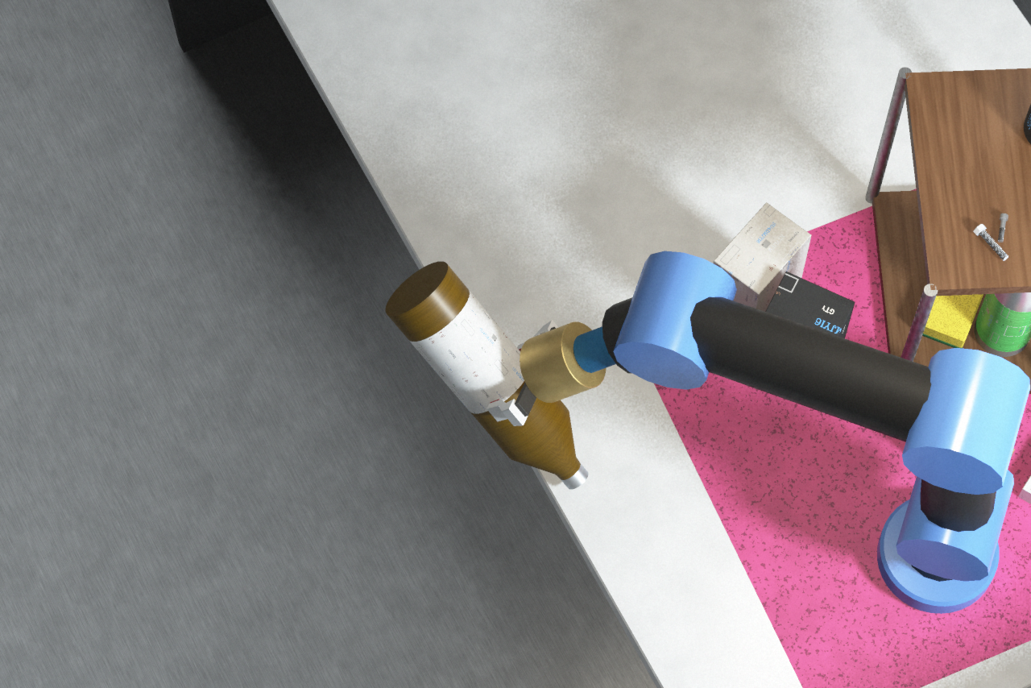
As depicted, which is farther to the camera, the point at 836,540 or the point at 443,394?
the point at 443,394

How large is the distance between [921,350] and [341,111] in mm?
775

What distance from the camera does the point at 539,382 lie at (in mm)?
2796

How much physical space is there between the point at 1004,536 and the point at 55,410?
1658 mm

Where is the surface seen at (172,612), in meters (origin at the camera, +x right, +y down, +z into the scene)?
(-0.520, 0.407, 3.825)

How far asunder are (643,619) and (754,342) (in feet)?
1.376

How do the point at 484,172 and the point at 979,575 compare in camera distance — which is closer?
the point at 979,575

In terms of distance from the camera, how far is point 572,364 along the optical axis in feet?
9.107

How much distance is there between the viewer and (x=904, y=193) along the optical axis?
3.084m

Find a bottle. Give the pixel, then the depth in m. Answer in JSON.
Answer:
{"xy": [482, 368], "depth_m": 2.817}

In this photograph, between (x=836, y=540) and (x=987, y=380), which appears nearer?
(x=987, y=380)

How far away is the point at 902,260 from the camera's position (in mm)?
3047

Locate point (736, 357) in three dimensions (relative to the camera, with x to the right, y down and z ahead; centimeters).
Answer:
(23.1, 1.4, 264.0)

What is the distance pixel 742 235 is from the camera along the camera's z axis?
2.904m

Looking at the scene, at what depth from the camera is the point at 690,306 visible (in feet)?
8.766

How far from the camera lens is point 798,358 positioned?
2.604 meters

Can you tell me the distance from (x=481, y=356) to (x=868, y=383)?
47.0 centimetres

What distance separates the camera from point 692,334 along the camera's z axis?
266.5 cm
